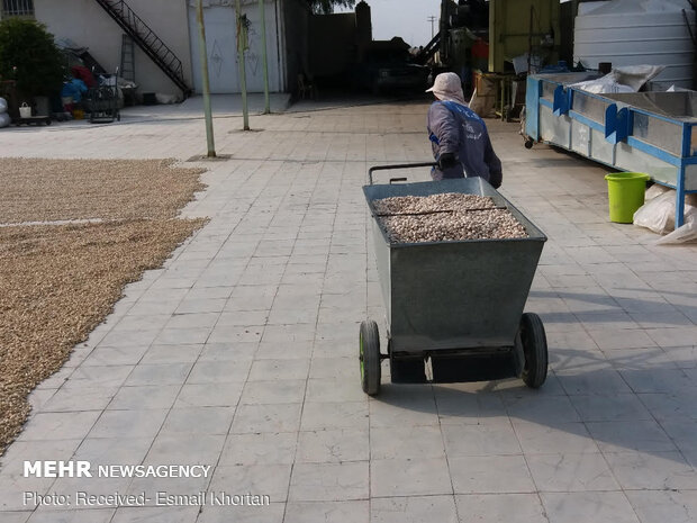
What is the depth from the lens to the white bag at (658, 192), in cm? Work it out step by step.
Edges: (644, 201), (669, 188)
True size across the line of sight ≈ 30.3 cm
Apparent size = √((669 − 644)² + (201 − 188)²) = 28 px
Focal length ≈ 850 px
Depth = focal length × true size ÷ apparent size = 850 × 30.3 ÷ 28 = 919.8 cm
